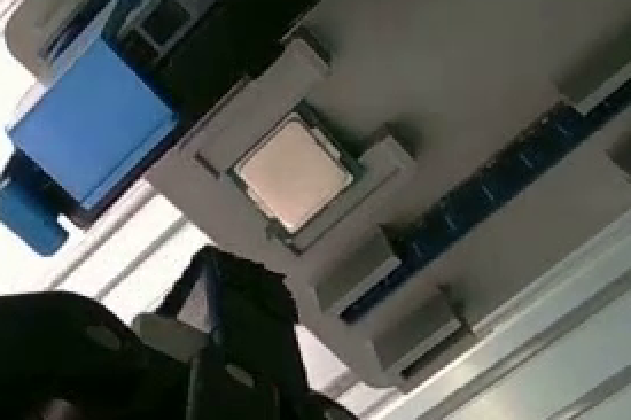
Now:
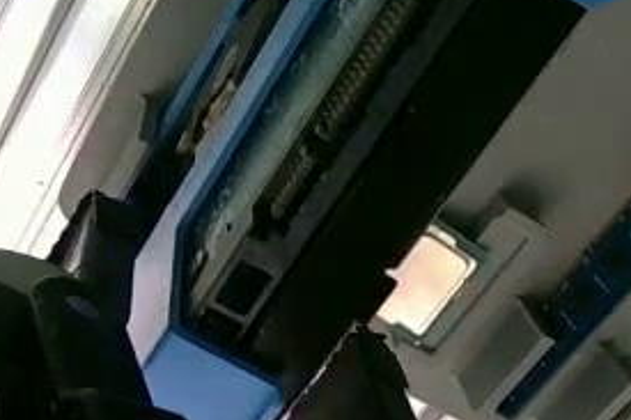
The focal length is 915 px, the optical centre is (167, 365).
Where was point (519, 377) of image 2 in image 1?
[365, 289]
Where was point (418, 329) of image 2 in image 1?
[292, 227]
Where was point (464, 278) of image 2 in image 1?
[340, 190]
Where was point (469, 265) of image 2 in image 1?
[346, 178]
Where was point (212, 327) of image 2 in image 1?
[132, 51]
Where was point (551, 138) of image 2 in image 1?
[437, 87]
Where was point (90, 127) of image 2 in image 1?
out of view
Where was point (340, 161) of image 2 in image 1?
out of view
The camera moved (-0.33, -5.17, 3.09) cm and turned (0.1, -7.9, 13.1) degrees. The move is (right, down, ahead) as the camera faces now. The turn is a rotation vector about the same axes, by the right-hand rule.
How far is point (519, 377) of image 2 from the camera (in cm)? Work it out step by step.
Same point in image 1: (365, 289)
Lens distortion: small
With the camera's turn undone = (365, 289) rotated by (-0.1, 7.9, -13.1) degrees = (477, 228)
Disparity in y = 228 - 377 = -149 px
Pixels from centre = 228 - 365 = -137 px
Depth = (focal length * move down - pixels from centre * move ahead) / disparity = (915 * (-5.17) - (-137) * 3.09) / (-149) = (-4730.55 - (-423.33)) / (-149) = -4307.22 / (-149) = 28.9 cm
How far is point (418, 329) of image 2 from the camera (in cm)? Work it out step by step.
Same point in image 1: (292, 227)
Lens distortion: small
With the camera's turn undone = (292, 227) rotated by (-0.1, 7.9, -13.1) degrees = (387, 185)
Disparity in y = 185 - 329 = -144 px
Pixels from centre = 185 - 365 = -180 px
Depth = (focal length * move down - pixels from centre * move ahead) / disparity = (915 * (-5.17) - (-180) * 3.09) / (-144) = (-4730.55 - (-556.2)) / (-144) = -4174.35 / (-144) = 29.0 cm
